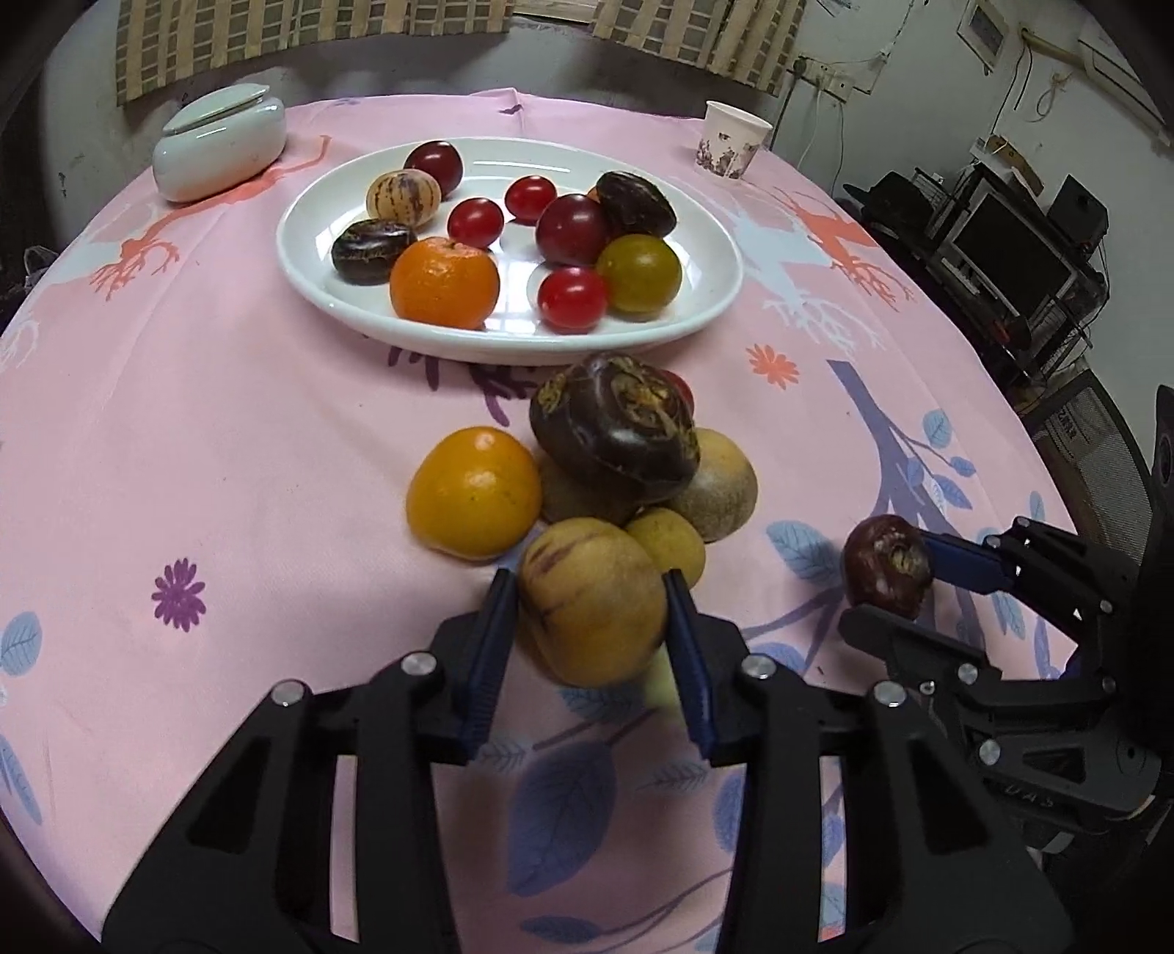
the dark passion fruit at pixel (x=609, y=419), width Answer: approximately 46 mm
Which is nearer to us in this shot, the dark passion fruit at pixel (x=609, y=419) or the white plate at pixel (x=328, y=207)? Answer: the dark passion fruit
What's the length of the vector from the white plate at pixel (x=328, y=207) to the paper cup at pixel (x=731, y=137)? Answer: approximately 374 mm
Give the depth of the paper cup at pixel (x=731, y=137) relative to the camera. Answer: approximately 345 mm
